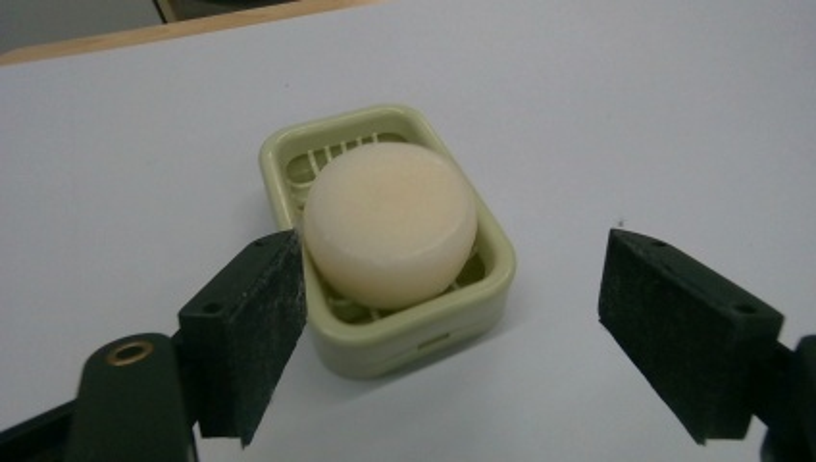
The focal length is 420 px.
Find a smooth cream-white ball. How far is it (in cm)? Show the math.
Location: (389, 214)
Edge pixels: (312, 185), (464, 261)
Size in pixels = √((464 - 312)² + (261 - 185)²) = 170 px
True size ≈ 6.6 cm
Distance from the camera = focal length · true size / size in pixels = 420 · 6.6 / 170 = 16.3 cm
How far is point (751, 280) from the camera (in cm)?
19.7
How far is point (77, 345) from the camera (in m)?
0.173
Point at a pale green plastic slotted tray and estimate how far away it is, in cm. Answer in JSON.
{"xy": [370, 341], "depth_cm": 14.5}
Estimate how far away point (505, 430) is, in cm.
15.6
